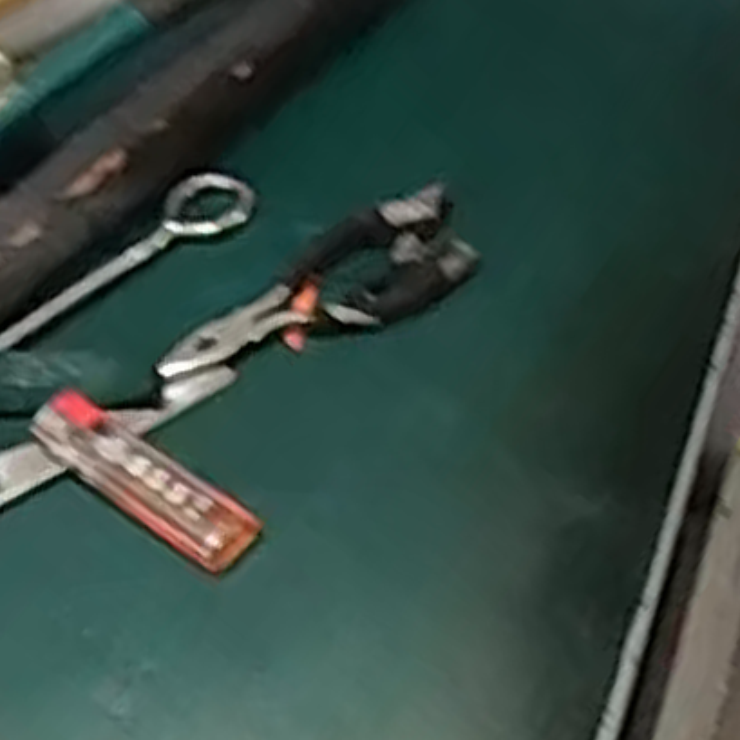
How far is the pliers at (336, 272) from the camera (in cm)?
51.3
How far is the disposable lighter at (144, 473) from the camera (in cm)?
47.0
